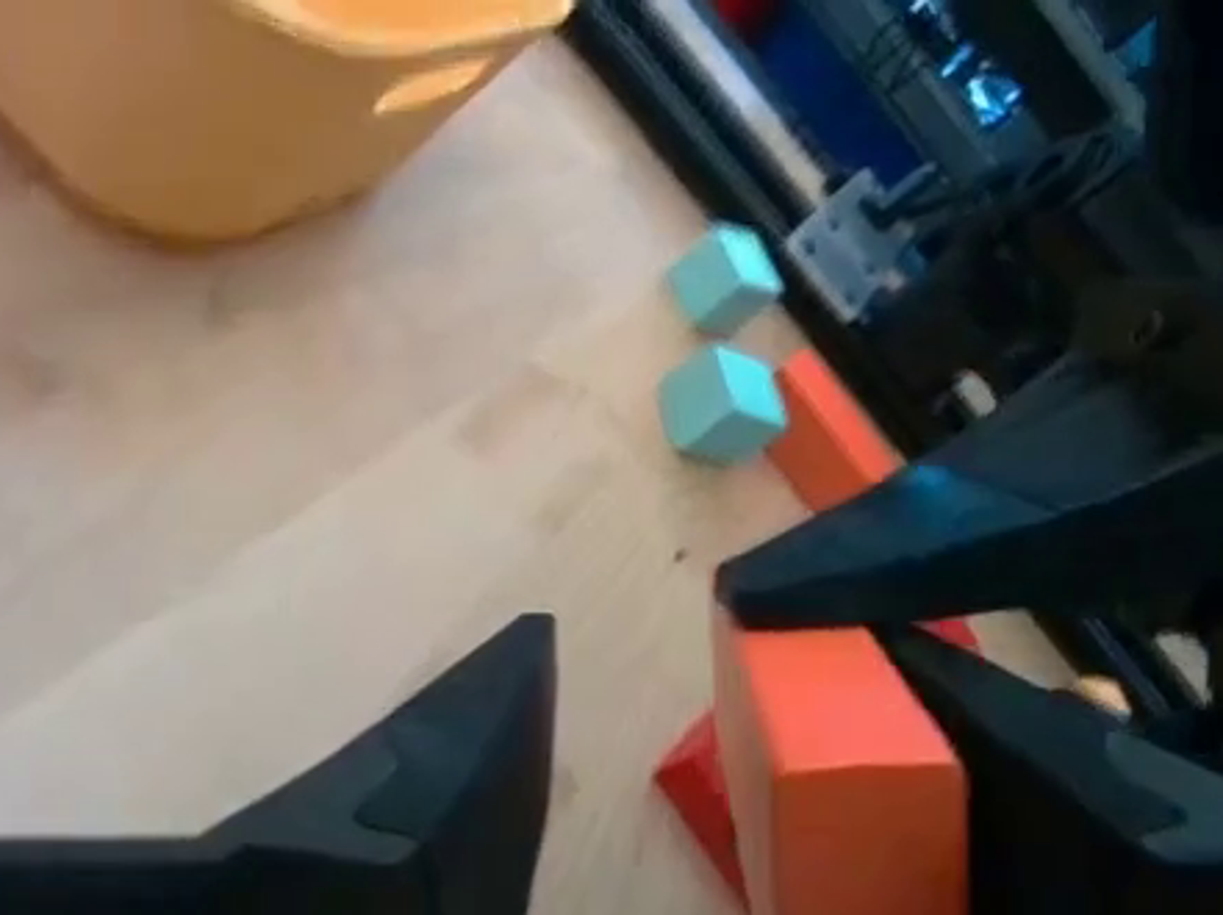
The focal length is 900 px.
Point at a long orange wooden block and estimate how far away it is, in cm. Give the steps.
Pixel: (833, 456)
Endpoints: (778, 465), (854, 405)
Apparent span = √((854 - 778)² + (465 - 405)²) = 97 px
Actual span ≈ 4.0 cm
Depth = focal length · actual span / apparent span = 900 · 4.0 / 97 = 37.1 cm
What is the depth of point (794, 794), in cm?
7.1
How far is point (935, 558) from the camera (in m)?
0.101
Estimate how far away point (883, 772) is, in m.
0.070
